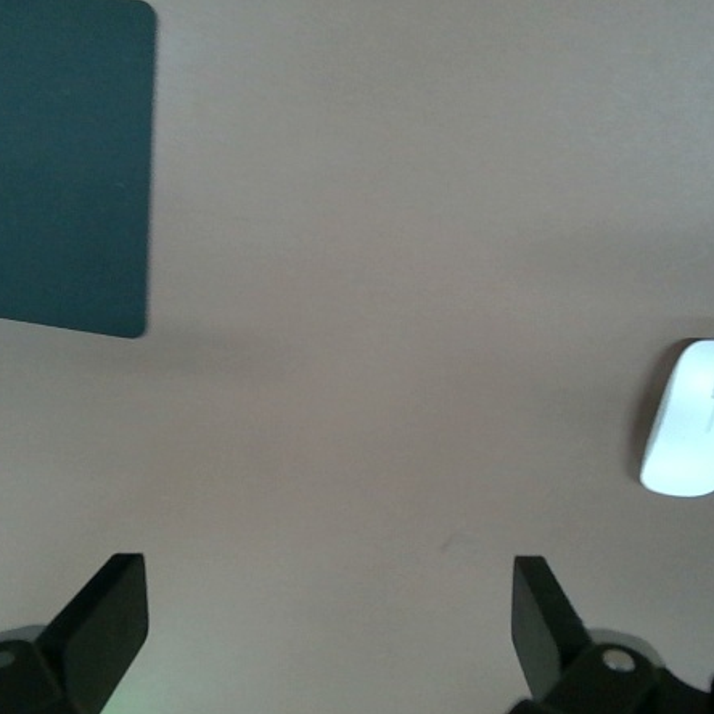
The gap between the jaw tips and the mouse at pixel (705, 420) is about 12.8 in.
